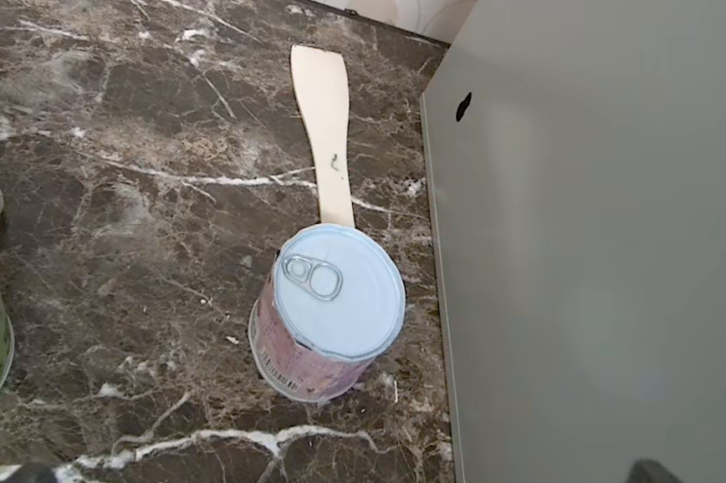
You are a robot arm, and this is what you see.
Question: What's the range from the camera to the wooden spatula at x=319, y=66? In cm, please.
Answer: 48.7 centimetres

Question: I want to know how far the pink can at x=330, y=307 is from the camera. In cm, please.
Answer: 29.4 centimetres

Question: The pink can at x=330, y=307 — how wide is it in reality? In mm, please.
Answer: 71 millimetres

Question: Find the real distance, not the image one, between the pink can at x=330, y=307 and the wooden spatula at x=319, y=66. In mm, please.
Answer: 246 millimetres

